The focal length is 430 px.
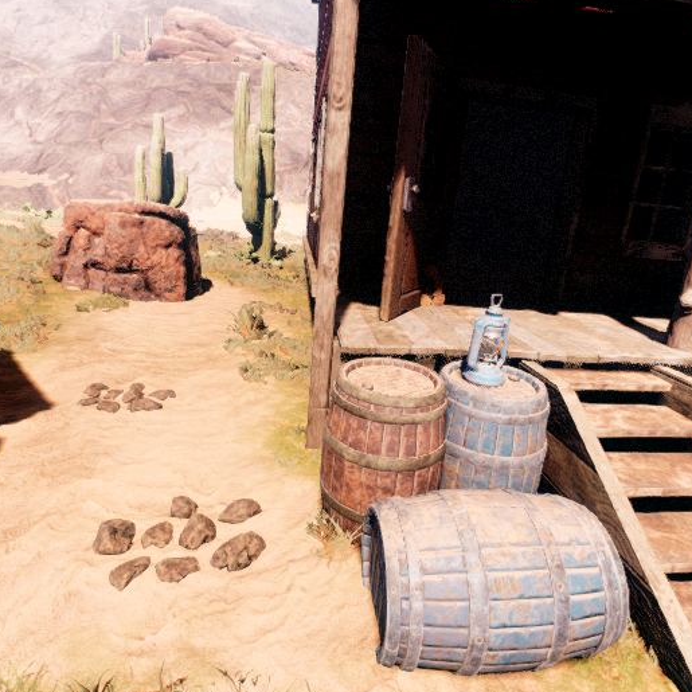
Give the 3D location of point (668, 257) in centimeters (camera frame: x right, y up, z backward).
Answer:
(401, 111, -513)

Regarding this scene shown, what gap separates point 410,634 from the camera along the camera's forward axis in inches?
66.6

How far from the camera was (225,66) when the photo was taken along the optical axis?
3381 centimetres

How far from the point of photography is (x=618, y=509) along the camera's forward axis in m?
2.28

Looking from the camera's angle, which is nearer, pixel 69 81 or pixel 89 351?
pixel 89 351

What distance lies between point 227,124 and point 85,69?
59.6ft

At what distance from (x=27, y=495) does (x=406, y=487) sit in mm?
2225

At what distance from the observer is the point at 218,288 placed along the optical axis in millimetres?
8661

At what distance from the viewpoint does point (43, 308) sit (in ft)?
19.2

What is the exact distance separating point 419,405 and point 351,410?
1.16ft

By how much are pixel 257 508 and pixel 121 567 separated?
2.39 feet

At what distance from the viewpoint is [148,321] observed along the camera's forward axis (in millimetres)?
5955

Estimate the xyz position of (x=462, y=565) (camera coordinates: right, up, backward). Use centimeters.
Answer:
(47, -86, -175)

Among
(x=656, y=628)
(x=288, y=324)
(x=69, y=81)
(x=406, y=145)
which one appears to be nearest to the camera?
(x=656, y=628)

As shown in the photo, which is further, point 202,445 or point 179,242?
point 179,242

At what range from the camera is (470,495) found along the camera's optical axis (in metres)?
2.03

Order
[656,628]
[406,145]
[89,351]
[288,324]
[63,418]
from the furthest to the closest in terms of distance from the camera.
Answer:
[288,324] > [89,351] > [63,418] > [406,145] > [656,628]

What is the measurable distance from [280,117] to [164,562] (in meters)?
34.4

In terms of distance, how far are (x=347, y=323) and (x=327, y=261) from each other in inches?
30.0

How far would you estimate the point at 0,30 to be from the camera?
197 ft

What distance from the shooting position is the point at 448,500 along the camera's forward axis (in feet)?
6.50

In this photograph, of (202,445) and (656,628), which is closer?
(656,628)

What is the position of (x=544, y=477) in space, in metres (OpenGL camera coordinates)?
(1.33, -0.87, -2.90)
